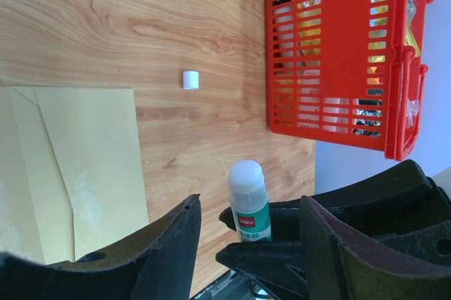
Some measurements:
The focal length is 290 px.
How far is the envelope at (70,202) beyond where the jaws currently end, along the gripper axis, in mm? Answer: ~62mm
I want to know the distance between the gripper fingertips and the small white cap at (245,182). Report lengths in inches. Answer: ~0.7in
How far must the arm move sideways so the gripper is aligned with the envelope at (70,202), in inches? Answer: left: 6.6in
